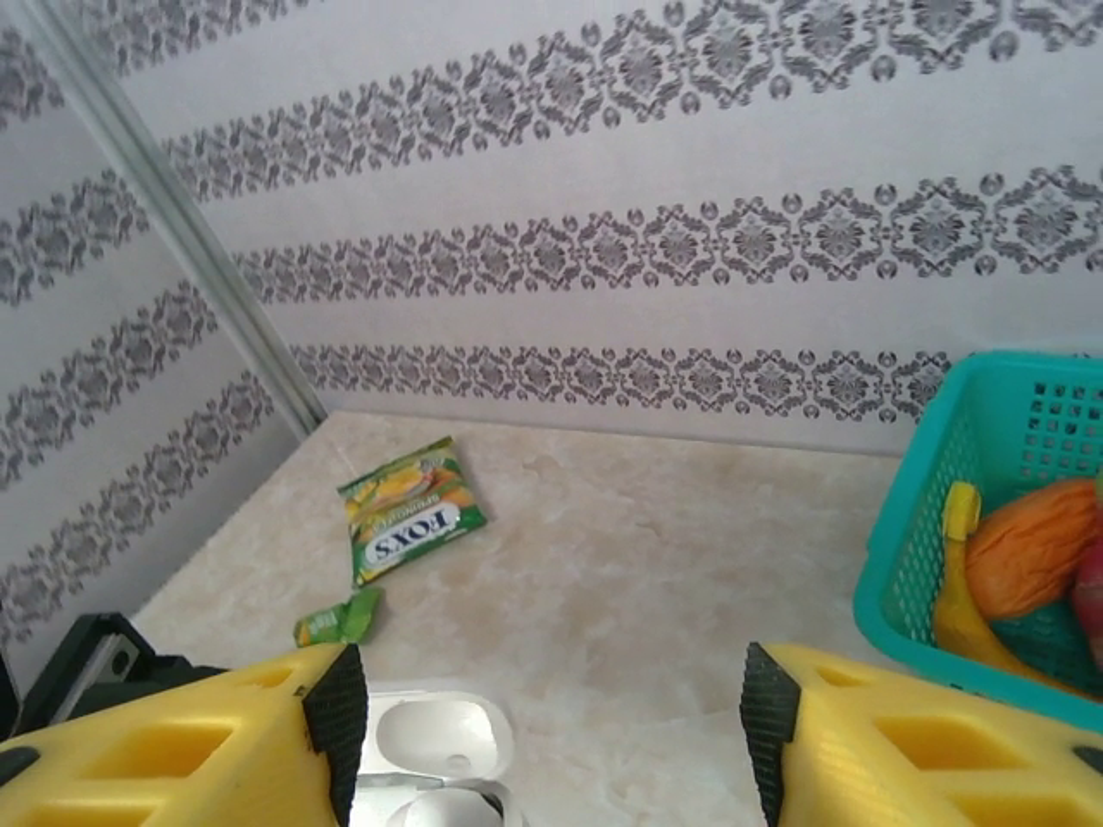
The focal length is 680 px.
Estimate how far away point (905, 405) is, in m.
0.54
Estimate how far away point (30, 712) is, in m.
0.16
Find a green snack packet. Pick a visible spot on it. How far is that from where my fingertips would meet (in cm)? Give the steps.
Where the fingertips would meet: at (556, 676), depth ≈ 9.3 cm
Green snack packet: at (407, 507), depth ≈ 67.4 cm
Ahead = object depth - fingertip depth = 67.4 - 9.3 = 58.1 cm
Right of the fingertips ≈ -14.4 cm
Down from the fingertips ≈ 5.1 cm
Straight-line distance = sqrt(ahead^2 + right^2 + down^2) = sqrt(58.1^2 + (-14.4)^2 + 5.1^2) = 60.1 cm
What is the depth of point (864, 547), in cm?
51.2
